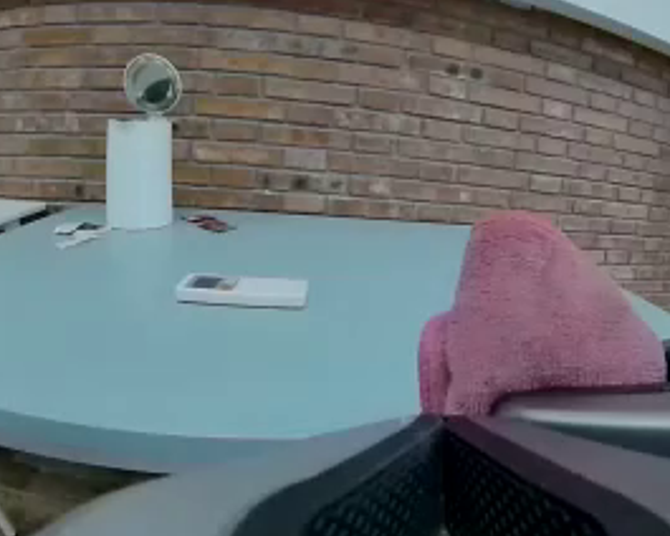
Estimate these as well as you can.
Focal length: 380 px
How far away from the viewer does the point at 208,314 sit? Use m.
Approximately 0.449 m
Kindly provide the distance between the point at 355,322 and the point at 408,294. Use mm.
Approximately 115 mm
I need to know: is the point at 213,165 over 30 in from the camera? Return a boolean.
True
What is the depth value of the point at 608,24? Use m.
Approximately 0.767 m
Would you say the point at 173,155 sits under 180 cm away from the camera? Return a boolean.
True
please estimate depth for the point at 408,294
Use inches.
Approximately 20.6 in
